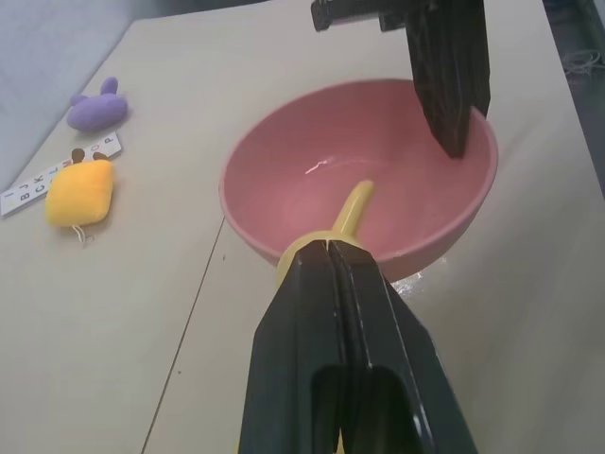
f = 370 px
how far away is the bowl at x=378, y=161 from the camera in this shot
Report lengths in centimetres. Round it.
22
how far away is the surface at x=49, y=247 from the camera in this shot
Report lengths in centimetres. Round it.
43
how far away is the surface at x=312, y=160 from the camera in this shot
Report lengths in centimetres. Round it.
24
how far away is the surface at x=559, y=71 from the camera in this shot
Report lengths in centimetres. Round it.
42
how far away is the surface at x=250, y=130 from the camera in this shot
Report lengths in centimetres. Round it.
22
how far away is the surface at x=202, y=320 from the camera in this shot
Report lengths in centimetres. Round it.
33
